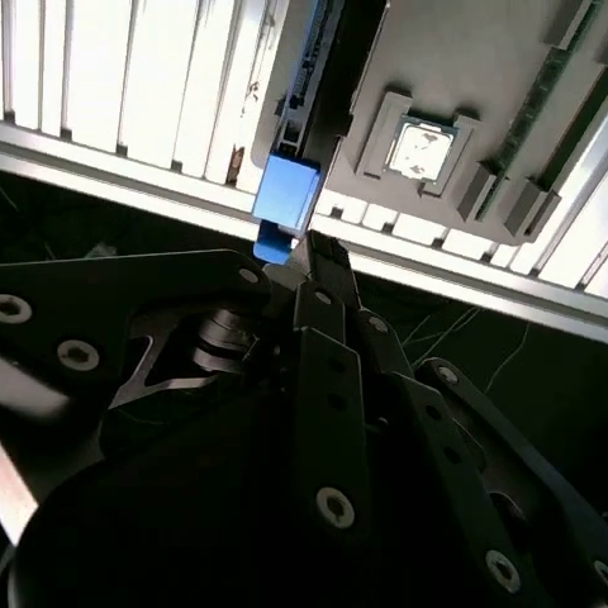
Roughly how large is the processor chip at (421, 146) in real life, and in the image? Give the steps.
True size ≈ 3.5 cm
Edge pixels: (411, 177), (429, 123)
Size in the image = sqrt((429 - 411)^2 + (177 - 123)^2) = 57 px
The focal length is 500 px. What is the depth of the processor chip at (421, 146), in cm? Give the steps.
Distance from the camera = focal length * true size / size in the image = 500 * 3.5 / 57 = 30.7 cm
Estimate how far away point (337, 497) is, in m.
0.068
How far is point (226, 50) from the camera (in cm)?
31.4
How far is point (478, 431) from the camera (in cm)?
10.9
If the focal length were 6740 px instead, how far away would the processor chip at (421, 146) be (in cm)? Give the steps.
Distance from the camera = focal length * true size / size in the image = 6740 * 3.5 / 57 = 413.9 cm
